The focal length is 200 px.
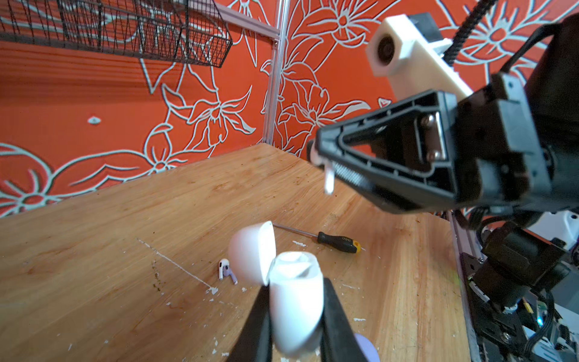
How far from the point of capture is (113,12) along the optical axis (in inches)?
15.46

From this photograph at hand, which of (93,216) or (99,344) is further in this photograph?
(93,216)

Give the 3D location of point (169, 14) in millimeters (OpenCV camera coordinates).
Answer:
(-287, -342, 463)

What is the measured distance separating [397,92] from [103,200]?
558 millimetres

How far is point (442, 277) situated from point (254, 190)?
458 mm

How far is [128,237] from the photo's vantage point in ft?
1.166

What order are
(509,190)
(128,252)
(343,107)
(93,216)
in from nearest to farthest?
(509,190) → (128,252) → (93,216) → (343,107)

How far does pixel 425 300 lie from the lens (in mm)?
353

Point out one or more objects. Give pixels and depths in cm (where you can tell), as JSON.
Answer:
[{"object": "white earbud", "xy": [328, 181], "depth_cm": 12.7}, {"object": "white charging case", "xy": [296, 301], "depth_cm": 6.8}, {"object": "lavender earbud", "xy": [226, 272]}]

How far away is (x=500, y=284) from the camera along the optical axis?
0.349 m

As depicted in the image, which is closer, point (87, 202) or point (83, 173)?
point (87, 202)

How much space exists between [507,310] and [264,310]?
0.501 metres

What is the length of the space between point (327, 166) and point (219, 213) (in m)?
0.385

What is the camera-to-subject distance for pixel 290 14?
74.9 centimetres

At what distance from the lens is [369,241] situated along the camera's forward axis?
461 mm

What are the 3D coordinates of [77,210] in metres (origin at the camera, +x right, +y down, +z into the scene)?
(-0.416, 0.066, 0.387)

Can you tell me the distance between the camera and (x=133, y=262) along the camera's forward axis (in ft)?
1.046

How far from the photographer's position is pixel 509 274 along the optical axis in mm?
341
